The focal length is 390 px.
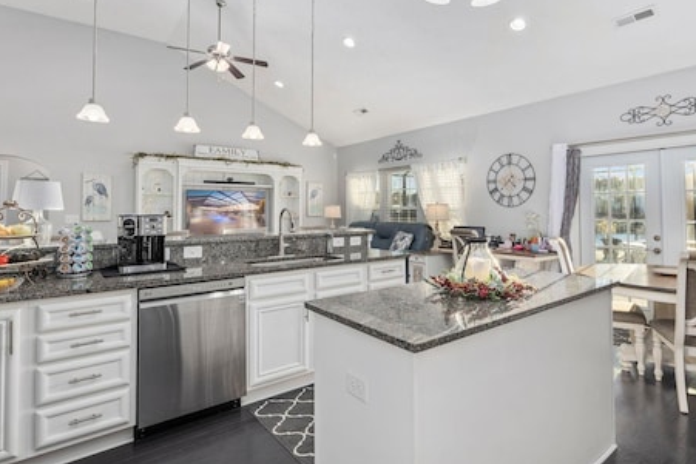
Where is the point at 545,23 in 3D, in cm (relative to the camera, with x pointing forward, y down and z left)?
(371, -205, -195)

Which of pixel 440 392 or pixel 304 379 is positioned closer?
pixel 440 392

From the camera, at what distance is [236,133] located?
743 centimetres

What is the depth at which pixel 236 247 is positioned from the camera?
322 cm

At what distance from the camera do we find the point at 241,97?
746 centimetres

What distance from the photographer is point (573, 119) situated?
4574 mm

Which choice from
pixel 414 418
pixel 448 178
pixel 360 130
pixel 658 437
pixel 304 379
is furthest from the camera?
pixel 360 130

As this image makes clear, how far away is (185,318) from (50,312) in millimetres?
651

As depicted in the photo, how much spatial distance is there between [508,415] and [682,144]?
3.87 metres

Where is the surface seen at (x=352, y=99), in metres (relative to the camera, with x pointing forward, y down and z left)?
(6.41, -2.20, -0.09)

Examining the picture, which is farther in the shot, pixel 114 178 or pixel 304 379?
pixel 114 178

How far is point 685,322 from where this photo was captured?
2.47 meters

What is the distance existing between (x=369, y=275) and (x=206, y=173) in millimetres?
4884

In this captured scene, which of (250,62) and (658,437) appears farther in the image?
(250,62)

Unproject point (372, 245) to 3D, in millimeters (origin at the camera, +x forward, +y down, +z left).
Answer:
(7106, 244, -466)

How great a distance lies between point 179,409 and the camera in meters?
2.44

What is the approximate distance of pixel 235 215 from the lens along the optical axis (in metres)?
7.41

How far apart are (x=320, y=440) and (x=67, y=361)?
4.67 ft

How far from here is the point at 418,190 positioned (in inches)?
263

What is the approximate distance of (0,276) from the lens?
2.34 m

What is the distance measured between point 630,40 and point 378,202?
15.5 ft

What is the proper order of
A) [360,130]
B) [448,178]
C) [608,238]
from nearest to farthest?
[608,238]
[448,178]
[360,130]

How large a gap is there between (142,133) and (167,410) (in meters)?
5.41
